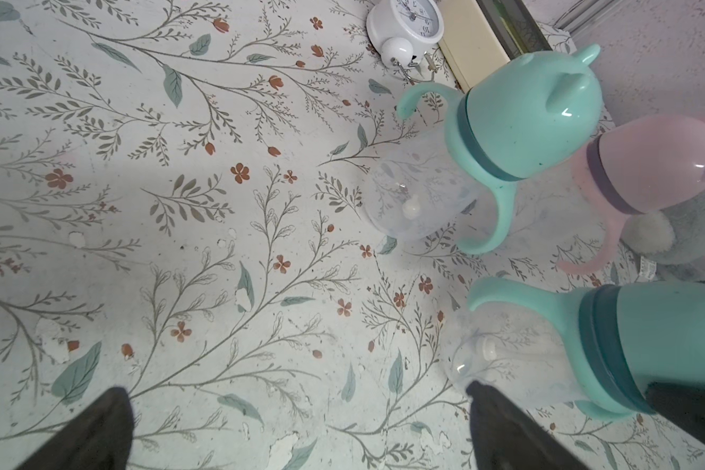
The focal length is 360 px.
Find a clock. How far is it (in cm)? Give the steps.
Position in the image: (404, 18)
Opposite edges: (373, 46), (434, 2)
Span in the image = √((434 - 373)² + (46 - 2)²) = 75 px
True span ≈ 9.3 cm
Distance = focal length · true span / span in the image = 360 · 9.3 / 75 = 44.6 cm
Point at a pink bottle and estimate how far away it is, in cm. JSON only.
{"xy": [651, 162], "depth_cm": 26.6}
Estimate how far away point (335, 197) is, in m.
0.319
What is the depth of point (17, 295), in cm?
20.6
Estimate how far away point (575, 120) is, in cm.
19.4
